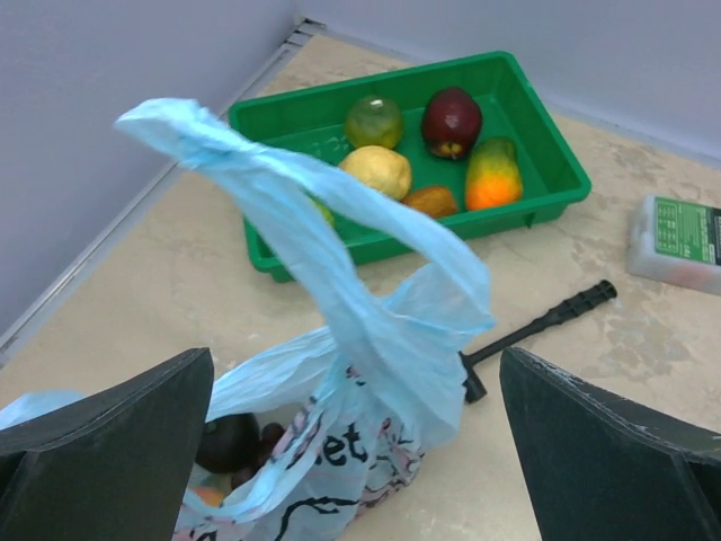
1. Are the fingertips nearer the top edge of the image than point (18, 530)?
yes
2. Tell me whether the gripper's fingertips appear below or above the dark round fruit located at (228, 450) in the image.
above
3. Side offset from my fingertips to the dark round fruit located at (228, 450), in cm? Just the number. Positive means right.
-9.9
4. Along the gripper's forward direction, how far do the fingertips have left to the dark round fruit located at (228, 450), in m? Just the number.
0.076
